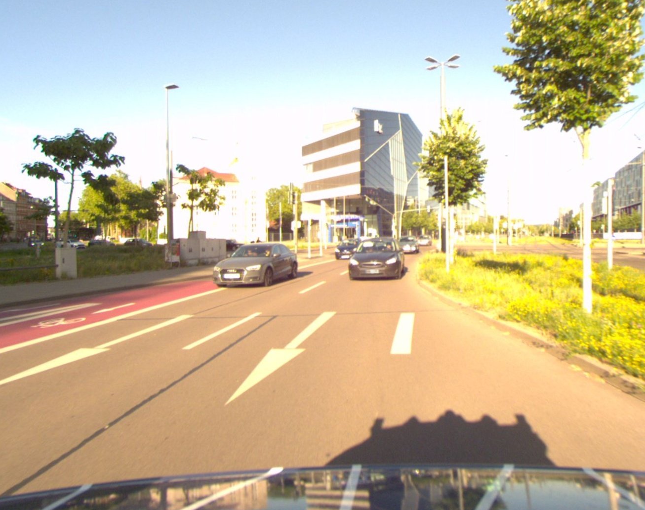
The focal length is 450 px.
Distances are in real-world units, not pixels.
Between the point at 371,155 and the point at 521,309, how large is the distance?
68460 mm

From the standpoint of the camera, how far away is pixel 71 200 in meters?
19.7

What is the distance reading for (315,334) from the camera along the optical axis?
25.7 feet

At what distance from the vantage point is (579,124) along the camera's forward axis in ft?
21.6

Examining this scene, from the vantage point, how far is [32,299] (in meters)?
13.3

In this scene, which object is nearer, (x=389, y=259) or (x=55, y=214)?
(x=389, y=259)

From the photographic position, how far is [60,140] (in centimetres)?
1799

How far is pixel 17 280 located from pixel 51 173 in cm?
537

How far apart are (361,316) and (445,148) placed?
33.0ft

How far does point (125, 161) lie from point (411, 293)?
1490 centimetres

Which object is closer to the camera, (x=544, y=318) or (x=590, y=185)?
(x=590, y=185)

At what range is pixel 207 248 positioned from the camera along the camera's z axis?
24.7m

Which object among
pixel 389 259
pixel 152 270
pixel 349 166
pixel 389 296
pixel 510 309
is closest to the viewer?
pixel 510 309

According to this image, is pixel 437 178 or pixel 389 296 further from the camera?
pixel 437 178

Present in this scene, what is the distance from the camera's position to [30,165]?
1971 cm

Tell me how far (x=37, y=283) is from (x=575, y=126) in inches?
670

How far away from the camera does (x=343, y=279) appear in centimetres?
1702

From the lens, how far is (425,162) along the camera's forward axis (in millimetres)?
17846

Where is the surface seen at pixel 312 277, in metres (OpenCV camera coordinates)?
(-0.30, 0.89, 18.09)

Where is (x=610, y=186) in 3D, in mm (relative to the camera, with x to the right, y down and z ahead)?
(10171, -2417, 14933)

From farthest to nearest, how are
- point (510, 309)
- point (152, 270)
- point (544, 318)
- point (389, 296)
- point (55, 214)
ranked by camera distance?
point (55, 214) → point (152, 270) → point (389, 296) → point (510, 309) → point (544, 318)

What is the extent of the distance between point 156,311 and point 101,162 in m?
11.9

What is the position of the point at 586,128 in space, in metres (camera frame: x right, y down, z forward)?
(4.09, -1.95, 6.55)
